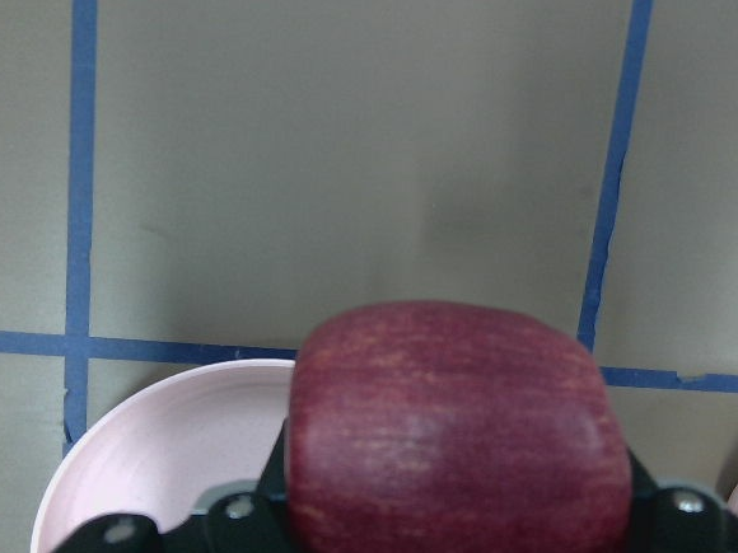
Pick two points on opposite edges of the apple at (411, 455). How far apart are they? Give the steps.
Real size ≈ 7.0 cm
Opposite edges: (286, 455), (626, 455)
Size in the image = 626 − 286 = 340 px
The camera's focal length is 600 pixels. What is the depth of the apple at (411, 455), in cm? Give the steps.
Depth = focal length × real size ÷ size in the image = 600 × 7.0 ÷ 340 = 12.4 cm
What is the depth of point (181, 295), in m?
0.270
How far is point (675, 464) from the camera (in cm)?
32.2
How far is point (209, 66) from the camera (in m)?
0.255
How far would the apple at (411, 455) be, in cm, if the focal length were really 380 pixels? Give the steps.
Depth = focal length × real size ÷ size in the image = 380 × 7.0 ÷ 340 = 7.8 cm
